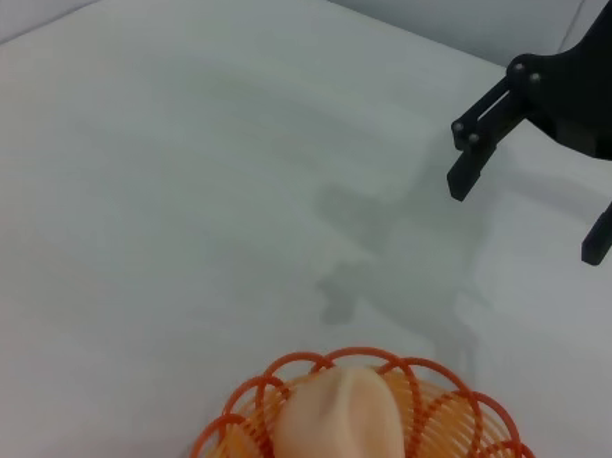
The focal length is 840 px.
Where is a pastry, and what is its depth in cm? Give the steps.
Position in the image: (340, 440)
Edges: (272, 444), (404, 444)
Apparent span = 404 - 272 = 132 px
True span ≈ 5.3 cm
Depth = focal length · true span / apparent span = 840 · 5.3 / 132 = 33.7 cm
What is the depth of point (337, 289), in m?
0.503
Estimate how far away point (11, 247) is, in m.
0.462
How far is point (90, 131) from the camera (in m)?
0.576
